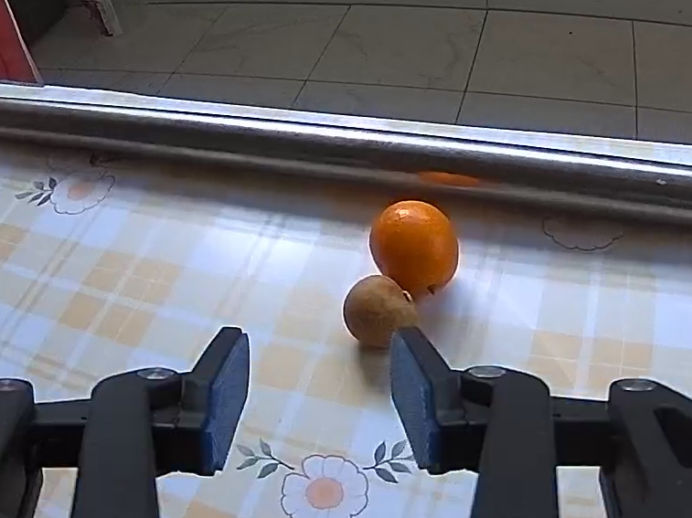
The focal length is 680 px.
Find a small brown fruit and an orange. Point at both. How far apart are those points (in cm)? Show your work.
Small brown fruit: pixel (375, 307), depth ≈ 25.1 cm
Orange: pixel (410, 241), depth ≈ 26.4 cm
Difference across the image ≈ 2.8 cm
Depth difference = 26.4 − 25.1 = 1.3 cm
Straight-line distance = √(difference across the image² + depth difference²) = √(2.8² + 1.3²) = 3.1 cm
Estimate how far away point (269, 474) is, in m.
0.233
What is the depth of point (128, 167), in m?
0.382
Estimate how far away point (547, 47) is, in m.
1.211
